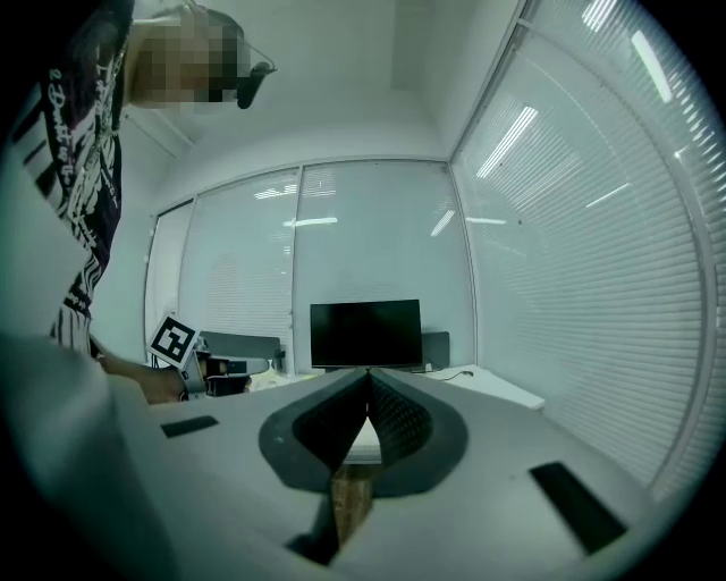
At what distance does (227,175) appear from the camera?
4.344 feet

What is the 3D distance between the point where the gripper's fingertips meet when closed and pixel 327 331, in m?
0.869

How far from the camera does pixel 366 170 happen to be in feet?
4.110

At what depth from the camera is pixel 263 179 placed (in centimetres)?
127.8

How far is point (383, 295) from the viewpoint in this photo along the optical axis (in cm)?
111.3

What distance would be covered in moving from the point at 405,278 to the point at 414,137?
54.81 inches

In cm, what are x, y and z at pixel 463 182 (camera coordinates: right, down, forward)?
(76.5, -81.4, 110.2)

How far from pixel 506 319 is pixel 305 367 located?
1268mm

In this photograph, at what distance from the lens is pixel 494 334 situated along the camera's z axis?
879mm

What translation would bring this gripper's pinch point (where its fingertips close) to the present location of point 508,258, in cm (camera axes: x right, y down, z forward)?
(77.8, -20.6, 64.7)

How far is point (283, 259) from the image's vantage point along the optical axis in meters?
1.163

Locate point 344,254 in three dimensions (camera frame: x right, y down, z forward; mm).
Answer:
(-143, -219, 1156)

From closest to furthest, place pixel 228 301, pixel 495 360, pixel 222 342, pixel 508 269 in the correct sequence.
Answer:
pixel 508 269 < pixel 495 360 < pixel 222 342 < pixel 228 301

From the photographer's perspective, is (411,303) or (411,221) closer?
(411,303)

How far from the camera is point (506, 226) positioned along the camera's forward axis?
742 millimetres

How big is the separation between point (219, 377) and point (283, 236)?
1179 mm

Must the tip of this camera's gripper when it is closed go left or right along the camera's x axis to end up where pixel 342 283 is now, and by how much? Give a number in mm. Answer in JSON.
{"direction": "left", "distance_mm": 147}

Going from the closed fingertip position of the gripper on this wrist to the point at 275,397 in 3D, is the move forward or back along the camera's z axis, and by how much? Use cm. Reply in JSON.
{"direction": "back", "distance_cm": 4.1}

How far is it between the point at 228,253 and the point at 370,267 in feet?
3.889

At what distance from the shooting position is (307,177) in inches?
49.63

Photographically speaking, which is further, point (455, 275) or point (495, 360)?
point (455, 275)

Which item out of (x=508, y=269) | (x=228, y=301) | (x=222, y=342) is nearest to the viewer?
(x=508, y=269)

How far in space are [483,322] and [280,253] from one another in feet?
4.931

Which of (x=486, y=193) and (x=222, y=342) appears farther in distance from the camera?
(x=222, y=342)

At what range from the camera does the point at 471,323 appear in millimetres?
1070

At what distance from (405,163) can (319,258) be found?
1.081 m

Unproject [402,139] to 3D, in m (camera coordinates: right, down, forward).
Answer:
(0.348, -1.388, 1.294)
